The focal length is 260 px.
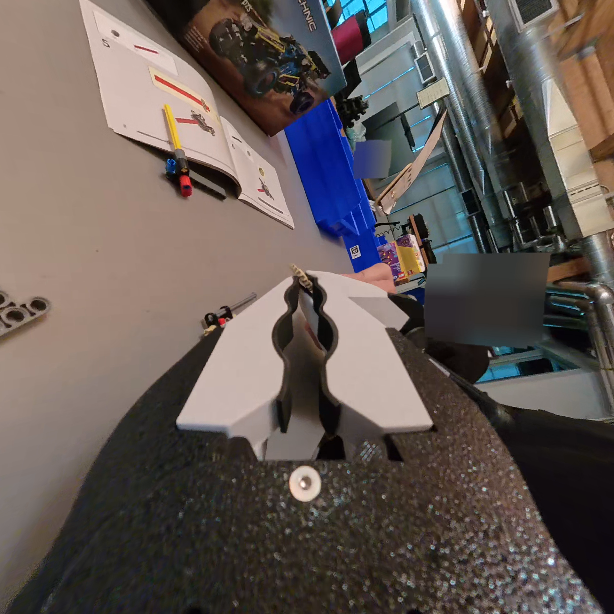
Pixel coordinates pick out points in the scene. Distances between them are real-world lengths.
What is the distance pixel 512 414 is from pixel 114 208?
44.1 cm

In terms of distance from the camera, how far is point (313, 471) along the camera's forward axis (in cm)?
5.2

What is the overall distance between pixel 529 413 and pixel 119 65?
0.520m

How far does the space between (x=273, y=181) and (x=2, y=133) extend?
12.22 inches

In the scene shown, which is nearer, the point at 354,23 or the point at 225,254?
the point at 225,254

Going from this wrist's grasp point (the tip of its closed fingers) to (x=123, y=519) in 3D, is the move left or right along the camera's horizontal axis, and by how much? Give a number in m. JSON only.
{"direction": "left", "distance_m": 0.033}

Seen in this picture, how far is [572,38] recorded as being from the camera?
2.753 m

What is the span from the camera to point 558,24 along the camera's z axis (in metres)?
2.945

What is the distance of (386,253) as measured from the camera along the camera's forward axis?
0.873 meters

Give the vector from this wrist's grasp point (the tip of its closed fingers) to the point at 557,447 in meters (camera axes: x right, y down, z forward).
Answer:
(0.258, 0.159, 0.112)

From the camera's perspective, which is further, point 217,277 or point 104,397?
point 217,277

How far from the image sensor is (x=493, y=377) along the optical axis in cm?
453.1

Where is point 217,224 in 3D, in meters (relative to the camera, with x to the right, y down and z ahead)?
(-0.082, -0.075, 0.235)

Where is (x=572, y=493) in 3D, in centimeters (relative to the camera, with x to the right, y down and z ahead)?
(22.9, 16.1, 22.2)

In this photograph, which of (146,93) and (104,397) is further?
(146,93)

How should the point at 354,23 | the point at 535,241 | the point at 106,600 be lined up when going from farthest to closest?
the point at 535,241 > the point at 354,23 > the point at 106,600

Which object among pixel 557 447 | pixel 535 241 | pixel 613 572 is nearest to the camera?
pixel 613 572

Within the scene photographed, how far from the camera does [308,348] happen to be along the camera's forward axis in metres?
0.322

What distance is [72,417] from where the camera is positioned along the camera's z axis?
0.349ft

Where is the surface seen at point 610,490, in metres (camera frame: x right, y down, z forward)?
(0.255, 0.154, 0.217)

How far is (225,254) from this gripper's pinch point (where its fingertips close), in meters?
0.113

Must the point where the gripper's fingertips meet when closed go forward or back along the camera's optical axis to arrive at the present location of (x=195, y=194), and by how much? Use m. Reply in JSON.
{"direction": "forward", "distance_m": 0.068}

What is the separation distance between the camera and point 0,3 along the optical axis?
0.427 feet

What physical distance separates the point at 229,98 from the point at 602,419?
4442 millimetres

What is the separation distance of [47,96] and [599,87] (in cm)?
507.3

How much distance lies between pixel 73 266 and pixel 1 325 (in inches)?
1.59

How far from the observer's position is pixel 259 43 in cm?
29.2
